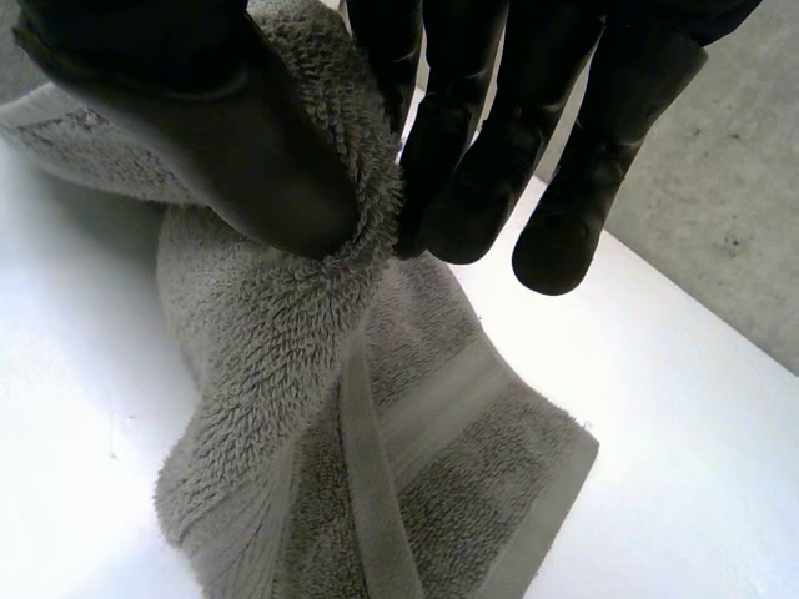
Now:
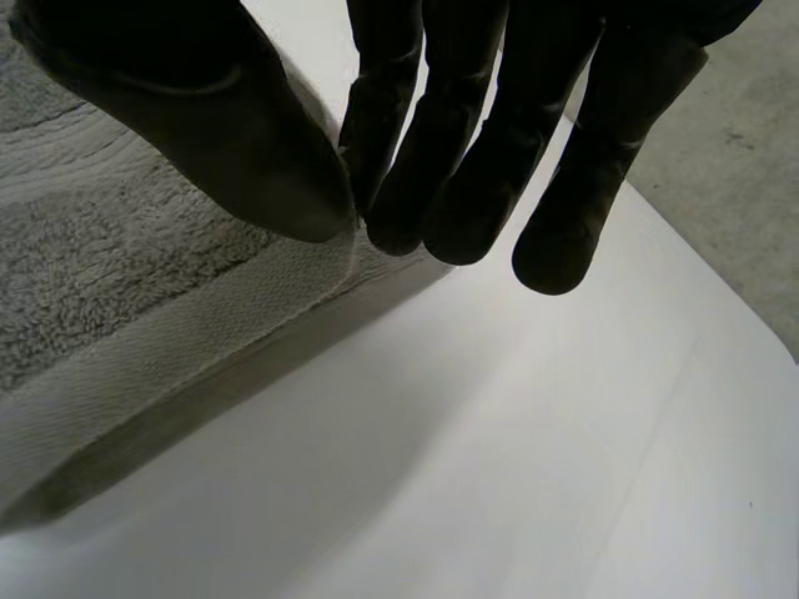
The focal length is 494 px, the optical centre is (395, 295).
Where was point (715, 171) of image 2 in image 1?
out of view
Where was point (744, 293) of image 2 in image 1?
out of view
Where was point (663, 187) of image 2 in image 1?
out of view
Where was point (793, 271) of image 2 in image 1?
out of view
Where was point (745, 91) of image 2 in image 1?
out of view
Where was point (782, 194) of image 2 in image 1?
out of view
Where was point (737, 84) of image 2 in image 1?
out of view
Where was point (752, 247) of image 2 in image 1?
out of view
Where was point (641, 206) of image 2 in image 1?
out of view
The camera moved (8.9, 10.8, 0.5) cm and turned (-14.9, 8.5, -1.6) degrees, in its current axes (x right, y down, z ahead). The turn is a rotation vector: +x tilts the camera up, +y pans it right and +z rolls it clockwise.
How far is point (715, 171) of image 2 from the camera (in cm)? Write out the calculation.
Match in image 1: out of view, so can't triangulate
Estimated depth ≈ 55.1 cm
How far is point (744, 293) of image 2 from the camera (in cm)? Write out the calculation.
Match in image 1: out of view, so can't triangulate
Estimated depth ≈ 57.2 cm
